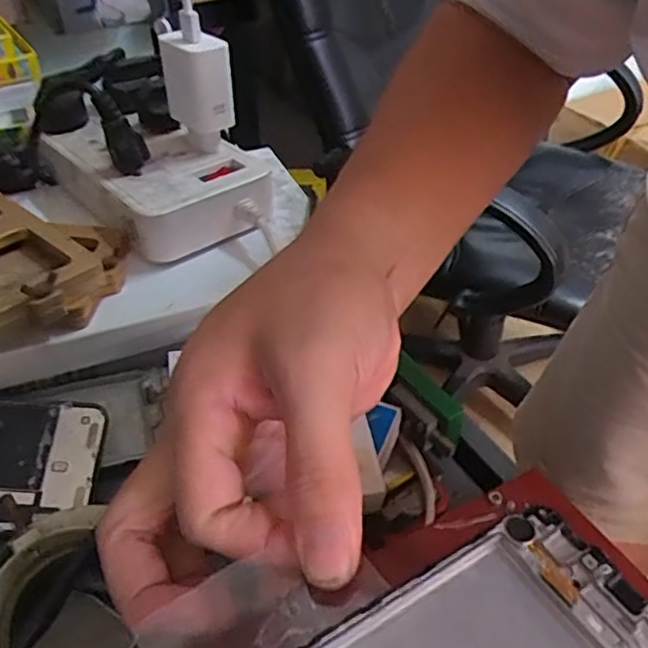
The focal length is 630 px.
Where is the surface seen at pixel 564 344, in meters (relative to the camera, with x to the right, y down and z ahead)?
(0.233, 0.019, 0.611)

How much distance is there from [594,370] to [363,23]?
742mm

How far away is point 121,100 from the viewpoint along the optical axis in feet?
1.671

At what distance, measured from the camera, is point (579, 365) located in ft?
1.864

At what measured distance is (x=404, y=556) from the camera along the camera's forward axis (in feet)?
0.838

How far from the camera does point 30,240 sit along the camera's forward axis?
0.395 m

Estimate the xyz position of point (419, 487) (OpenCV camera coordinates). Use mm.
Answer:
(57, 97, 374)

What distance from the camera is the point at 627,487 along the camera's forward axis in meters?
0.547

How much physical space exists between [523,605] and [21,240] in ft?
1.144

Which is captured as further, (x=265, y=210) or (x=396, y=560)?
(x=265, y=210)

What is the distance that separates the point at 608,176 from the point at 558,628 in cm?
124.0

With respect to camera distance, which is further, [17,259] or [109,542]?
[17,259]

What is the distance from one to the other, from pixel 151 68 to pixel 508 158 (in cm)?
31.9

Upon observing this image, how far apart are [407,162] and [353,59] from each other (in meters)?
0.887

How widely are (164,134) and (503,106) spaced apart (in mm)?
257

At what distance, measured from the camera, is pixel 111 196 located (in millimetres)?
417

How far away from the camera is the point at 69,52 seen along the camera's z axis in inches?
40.51

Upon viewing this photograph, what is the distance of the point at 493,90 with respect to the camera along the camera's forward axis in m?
0.341

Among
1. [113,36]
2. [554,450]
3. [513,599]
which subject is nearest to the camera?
[513,599]

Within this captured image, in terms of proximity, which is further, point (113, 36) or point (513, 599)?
point (113, 36)

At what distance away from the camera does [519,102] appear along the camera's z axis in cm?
35.5

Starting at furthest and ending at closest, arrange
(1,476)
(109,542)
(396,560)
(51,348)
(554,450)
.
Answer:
(554,450) → (51,348) → (1,476) → (396,560) → (109,542)

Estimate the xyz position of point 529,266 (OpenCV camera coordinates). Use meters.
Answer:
(0.323, -0.091, 0.992)
